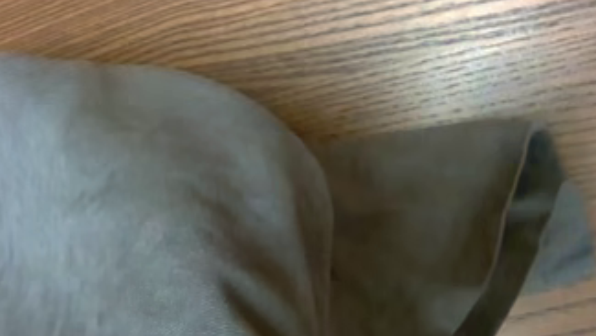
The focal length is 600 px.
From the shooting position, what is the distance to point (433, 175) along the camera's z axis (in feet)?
0.84

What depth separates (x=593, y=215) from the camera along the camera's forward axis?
24.3 centimetres

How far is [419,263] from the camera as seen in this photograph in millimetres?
248

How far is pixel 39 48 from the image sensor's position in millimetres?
319

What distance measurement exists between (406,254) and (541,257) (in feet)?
0.19

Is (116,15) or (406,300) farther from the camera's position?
(116,15)

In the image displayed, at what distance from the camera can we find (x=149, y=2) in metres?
0.30

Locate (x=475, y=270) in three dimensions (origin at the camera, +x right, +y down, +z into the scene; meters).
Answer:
(0.073, 0.042, 0.242)

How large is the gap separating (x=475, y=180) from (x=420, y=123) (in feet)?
0.11

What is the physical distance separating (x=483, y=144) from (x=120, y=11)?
0.616 ft

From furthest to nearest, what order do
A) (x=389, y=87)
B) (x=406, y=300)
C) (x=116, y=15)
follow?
1. (x=116, y=15)
2. (x=389, y=87)
3. (x=406, y=300)

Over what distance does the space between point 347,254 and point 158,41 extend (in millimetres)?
141

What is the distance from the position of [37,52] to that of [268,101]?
134mm

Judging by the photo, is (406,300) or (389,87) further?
(389,87)

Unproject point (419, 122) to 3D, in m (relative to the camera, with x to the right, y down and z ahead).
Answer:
(0.053, -0.020, 0.262)

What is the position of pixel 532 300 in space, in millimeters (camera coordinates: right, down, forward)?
(102, 57, 254)

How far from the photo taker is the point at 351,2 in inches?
10.48

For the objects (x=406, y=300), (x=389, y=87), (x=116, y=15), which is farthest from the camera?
(x=116, y=15)

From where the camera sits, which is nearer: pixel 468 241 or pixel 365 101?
pixel 468 241

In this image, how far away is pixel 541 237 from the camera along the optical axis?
0.802ft

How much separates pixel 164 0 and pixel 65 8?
0.06 m

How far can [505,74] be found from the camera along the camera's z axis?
0.25 metres

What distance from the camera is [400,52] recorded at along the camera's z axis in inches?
10.29
